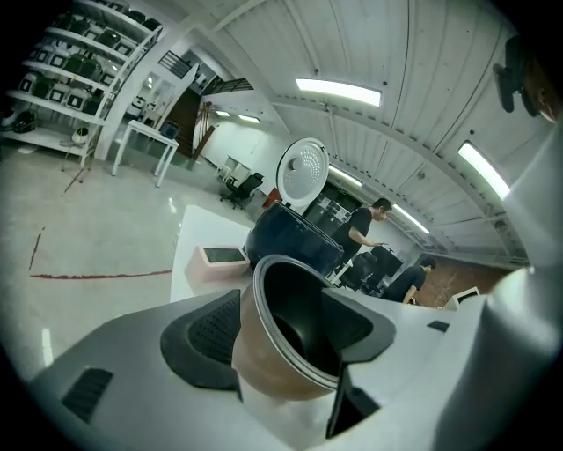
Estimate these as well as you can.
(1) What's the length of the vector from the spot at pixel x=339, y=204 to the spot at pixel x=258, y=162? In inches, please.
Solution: 130.4 in
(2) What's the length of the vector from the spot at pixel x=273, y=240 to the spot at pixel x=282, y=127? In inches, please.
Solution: 177.9 in
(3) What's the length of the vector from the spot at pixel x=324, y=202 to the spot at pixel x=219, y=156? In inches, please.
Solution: 174.5 in
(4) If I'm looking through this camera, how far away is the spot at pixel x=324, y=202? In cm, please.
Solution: 509.0 cm
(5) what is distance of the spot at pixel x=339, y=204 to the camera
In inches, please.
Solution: 191.4 in
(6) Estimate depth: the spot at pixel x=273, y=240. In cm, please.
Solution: 31.7 cm
